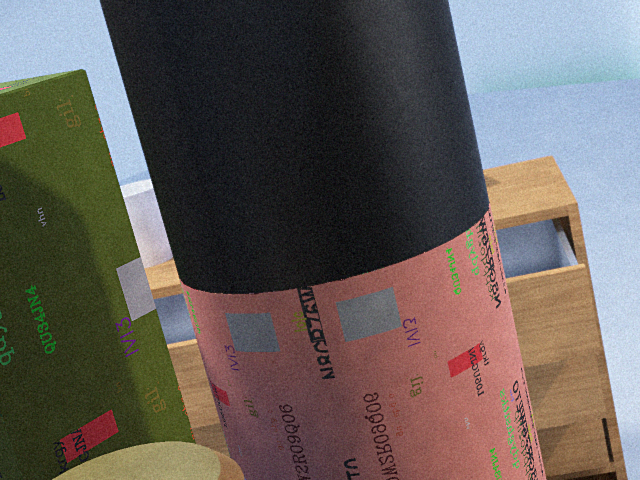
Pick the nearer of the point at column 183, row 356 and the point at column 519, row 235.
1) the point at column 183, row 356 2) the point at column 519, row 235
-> 1
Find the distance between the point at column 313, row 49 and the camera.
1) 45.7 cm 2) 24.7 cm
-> 2
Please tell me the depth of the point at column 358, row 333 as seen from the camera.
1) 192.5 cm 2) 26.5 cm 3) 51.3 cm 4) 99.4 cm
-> 2
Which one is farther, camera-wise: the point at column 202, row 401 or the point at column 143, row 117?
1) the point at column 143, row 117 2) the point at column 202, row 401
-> 2
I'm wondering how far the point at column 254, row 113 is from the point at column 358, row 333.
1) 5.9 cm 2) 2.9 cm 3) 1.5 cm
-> 1
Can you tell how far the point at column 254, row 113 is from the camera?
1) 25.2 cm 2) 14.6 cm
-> 1
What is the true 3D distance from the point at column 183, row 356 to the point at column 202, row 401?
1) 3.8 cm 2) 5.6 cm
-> 2
